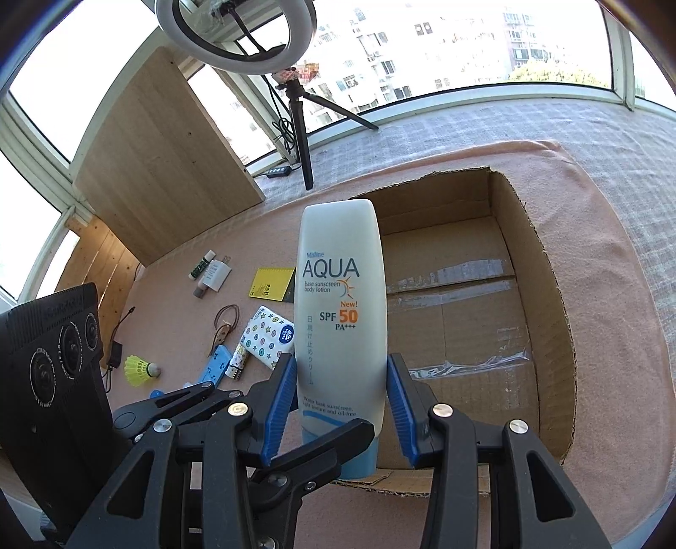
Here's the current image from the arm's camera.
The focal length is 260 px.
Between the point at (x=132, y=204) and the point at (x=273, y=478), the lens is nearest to the point at (x=273, y=478).
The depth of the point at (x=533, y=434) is 5.7 centimetres.
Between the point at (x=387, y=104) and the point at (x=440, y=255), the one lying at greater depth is the point at (x=387, y=104).
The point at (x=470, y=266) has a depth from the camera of 23.1 centimetres.
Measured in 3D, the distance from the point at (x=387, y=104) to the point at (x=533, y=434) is 59.3 centimetres.
